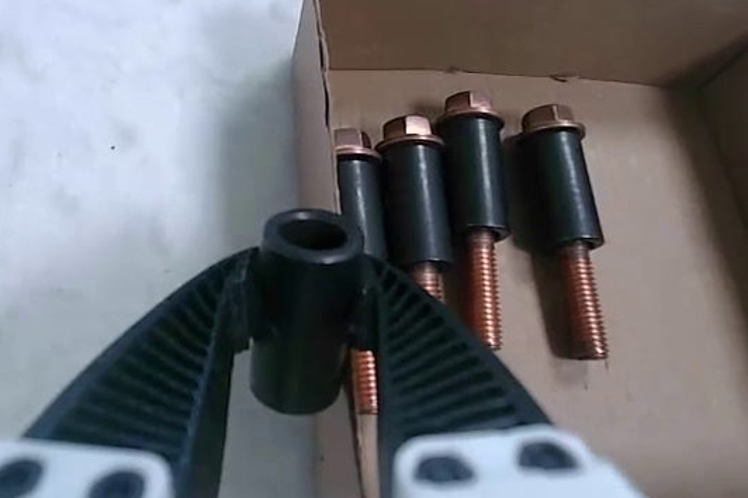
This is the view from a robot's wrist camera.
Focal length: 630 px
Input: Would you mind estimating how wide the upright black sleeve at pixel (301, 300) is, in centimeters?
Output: 2.1 centimeters
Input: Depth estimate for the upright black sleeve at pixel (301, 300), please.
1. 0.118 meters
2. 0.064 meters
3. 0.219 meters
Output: 1
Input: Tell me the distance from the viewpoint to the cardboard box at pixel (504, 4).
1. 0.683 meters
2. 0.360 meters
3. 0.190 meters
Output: 3
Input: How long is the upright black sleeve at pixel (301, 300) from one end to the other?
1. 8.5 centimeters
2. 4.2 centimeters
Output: 2
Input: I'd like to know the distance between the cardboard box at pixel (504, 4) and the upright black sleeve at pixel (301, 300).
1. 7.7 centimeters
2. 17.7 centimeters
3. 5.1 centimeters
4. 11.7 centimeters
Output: 4
